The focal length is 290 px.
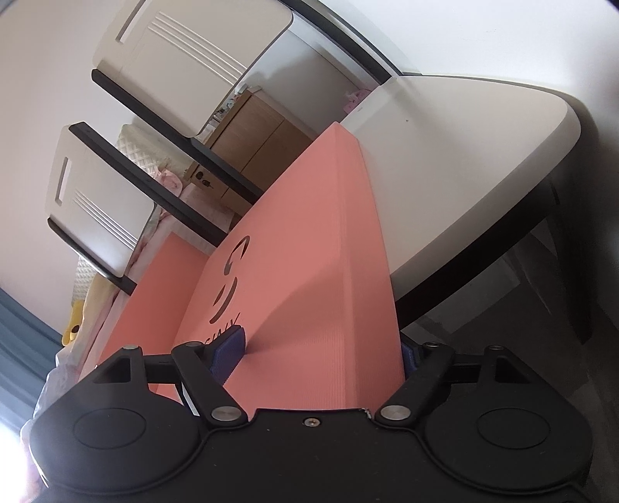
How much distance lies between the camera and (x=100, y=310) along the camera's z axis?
612mm

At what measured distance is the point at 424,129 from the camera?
198mm

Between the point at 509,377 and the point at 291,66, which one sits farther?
the point at 291,66

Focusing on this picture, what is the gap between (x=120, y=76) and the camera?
14.30 inches

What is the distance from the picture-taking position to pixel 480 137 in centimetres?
14.1

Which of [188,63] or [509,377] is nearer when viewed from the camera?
[509,377]

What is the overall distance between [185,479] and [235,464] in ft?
0.033

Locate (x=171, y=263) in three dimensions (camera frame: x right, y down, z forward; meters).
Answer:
(-0.253, 0.006, 0.468)

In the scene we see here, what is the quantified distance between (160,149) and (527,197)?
1440 millimetres

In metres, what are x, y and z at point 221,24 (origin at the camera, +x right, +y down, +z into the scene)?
(-0.149, -0.377, 0.329)

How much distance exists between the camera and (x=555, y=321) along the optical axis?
19.40 inches

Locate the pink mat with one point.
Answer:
(310, 271)

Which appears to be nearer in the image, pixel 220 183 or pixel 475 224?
pixel 475 224

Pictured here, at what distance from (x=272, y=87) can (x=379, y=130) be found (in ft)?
3.520

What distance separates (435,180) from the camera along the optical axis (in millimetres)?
157

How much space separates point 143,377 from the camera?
6.7 centimetres

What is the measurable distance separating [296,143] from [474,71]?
31.11 inches

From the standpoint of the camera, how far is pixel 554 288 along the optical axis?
53.0 centimetres
